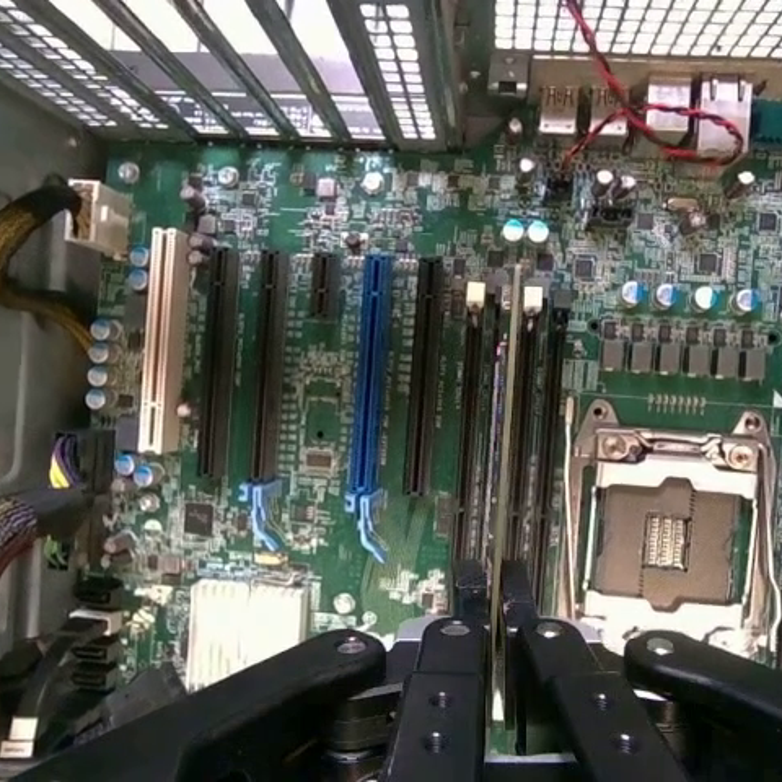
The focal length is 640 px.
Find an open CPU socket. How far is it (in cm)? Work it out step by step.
Location: (665, 530)
Edges: (566, 522), (772, 537)
Span in the image = √((772 − 566)² + (537 − 522)²) = 207 px
Actual span ≈ 7.7 cm
Distance = focal length × actual span ÷ span in the image = 640 × 7.7 ÷ 207 = 23.8 cm
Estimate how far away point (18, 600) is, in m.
0.242
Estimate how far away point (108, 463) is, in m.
0.253
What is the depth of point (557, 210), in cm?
24.4
